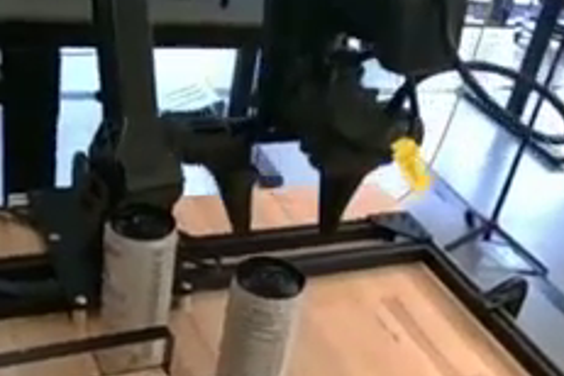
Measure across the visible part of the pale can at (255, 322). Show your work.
Real span ≈ 5.2 cm
Edge pixels: (226, 316), (293, 330)
Span in pixels = √((293 - 226)² + (330 - 316)²) = 68 px
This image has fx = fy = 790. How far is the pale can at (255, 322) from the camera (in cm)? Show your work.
Depth = focal length × real span / span in pixels = 790 × 5.2 / 68 = 60.4 cm
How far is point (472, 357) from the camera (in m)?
0.829
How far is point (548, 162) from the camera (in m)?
3.549
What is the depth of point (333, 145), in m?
0.490
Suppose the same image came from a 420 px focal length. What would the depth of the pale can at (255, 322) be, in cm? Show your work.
Depth = focal length × real span / span in pixels = 420 × 5.2 / 68 = 32.1 cm
